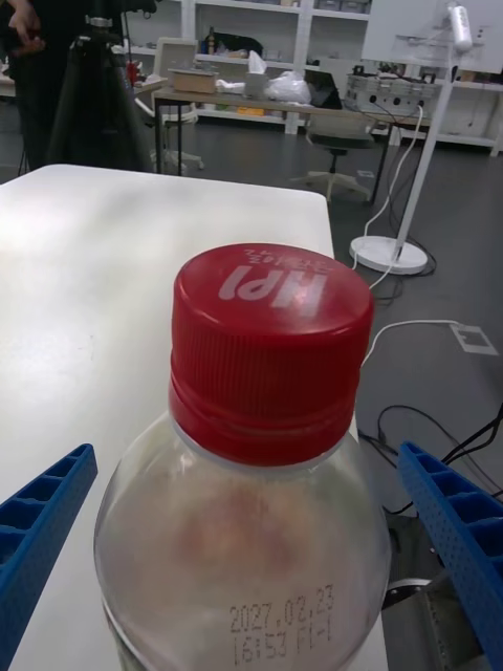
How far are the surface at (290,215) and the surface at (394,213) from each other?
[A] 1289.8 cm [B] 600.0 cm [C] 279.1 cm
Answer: C
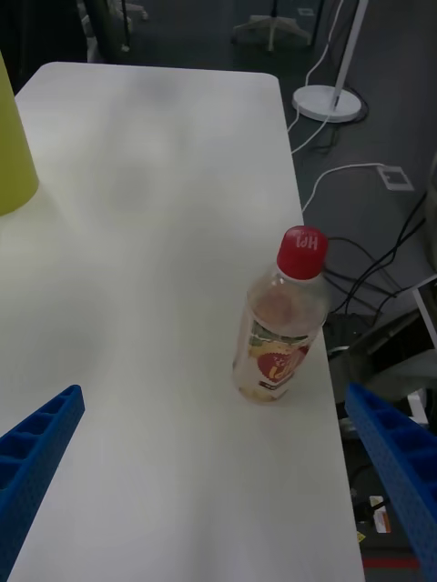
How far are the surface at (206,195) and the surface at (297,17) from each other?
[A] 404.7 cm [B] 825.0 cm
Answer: A
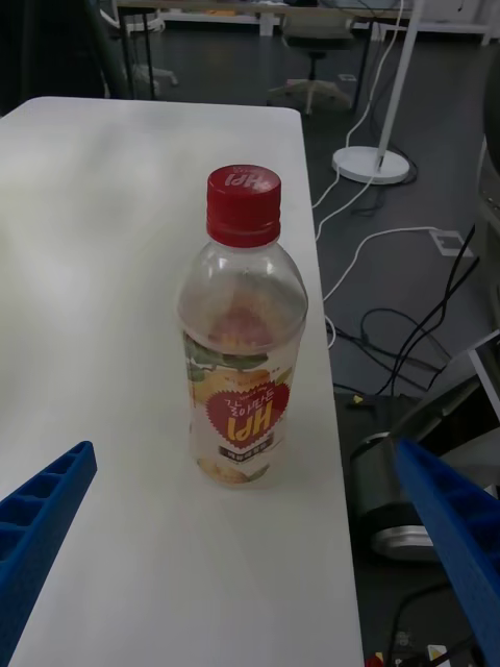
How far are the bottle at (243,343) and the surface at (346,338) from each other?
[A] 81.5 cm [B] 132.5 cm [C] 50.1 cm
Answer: B
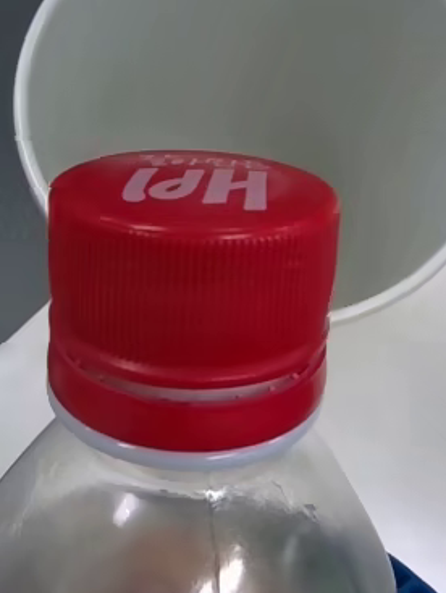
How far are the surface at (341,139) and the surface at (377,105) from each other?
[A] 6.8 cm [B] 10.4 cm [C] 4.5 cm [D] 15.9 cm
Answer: C
